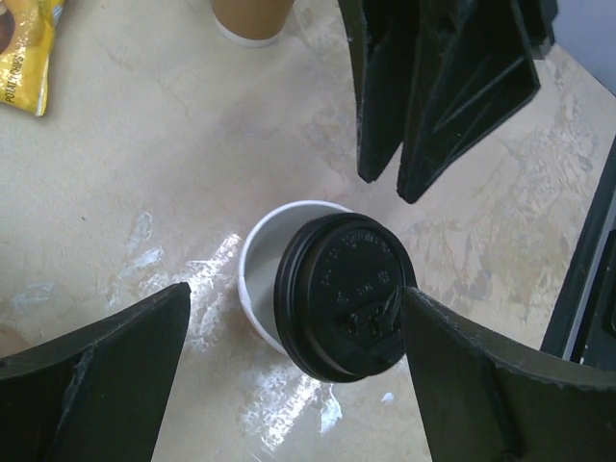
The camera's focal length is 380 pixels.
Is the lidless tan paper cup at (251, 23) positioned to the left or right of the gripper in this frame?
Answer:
Left
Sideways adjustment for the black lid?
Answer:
2.4 cm to the right
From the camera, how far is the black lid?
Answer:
18.7 cm
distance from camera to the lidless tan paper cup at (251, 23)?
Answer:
31.5 cm
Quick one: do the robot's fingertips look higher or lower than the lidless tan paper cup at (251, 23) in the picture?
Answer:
Lower
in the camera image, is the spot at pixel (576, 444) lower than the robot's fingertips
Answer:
Yes
